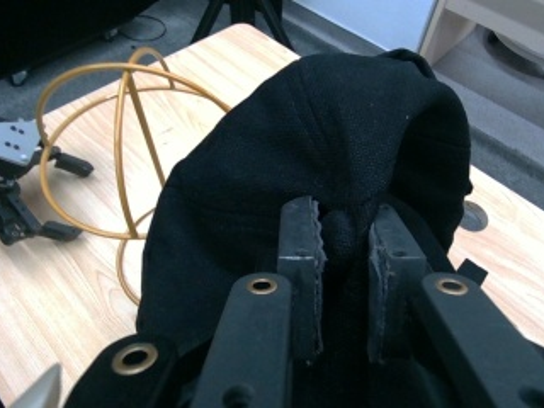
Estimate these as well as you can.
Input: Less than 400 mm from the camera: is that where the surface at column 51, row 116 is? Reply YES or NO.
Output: NO
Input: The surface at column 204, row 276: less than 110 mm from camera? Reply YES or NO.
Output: NO
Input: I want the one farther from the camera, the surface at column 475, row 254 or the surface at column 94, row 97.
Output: Looking at the surface at column 475, row 254 and the surface at column 94, row 97, the one further back is the surface at column 94, row 97.
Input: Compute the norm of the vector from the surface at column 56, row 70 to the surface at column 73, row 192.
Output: The surface at column 56, row 70 and the surface at column 73, row 192 are 1368 mm apart.
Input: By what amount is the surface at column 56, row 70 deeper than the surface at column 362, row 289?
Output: With the surface at column 362, row 289 set to zero depth, the surface at column 56, row 70 sits at 1496 mm.
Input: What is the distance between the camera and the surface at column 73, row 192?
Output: The camera is separated from the surface at column 73, row 192 by 496 mm.
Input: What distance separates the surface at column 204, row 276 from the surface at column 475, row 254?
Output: A string stretched from the surface at column 204, row 276 to the surface at column 475, row 254 would measure 417 mm.
